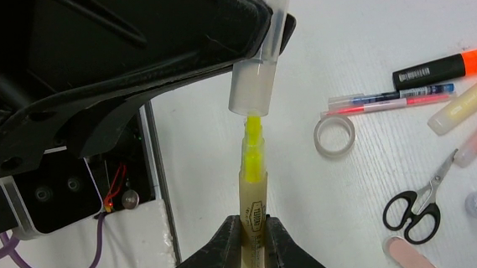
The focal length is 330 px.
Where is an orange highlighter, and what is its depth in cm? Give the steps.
Pixel: (448, 66)
Endpoints: (442, 58), (447, 80)
Apparent size = sqrt((447 - 442)**2 + (80 - 58)**2) = 23 px
True size ~ 2.7 cm
Distance from the camera = focal length * true size / apparent size = 330 * 2.7 / 23 = 38.7 cm
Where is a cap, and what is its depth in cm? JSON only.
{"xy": [257, 78], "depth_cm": 9.0}
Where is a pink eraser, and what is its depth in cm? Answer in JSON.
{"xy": [414, 256], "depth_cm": 33.9}
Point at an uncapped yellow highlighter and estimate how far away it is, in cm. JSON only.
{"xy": [254, 191], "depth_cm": 12.3}
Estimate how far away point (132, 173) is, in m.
0.49
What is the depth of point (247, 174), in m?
0.12
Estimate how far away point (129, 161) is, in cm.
48.7
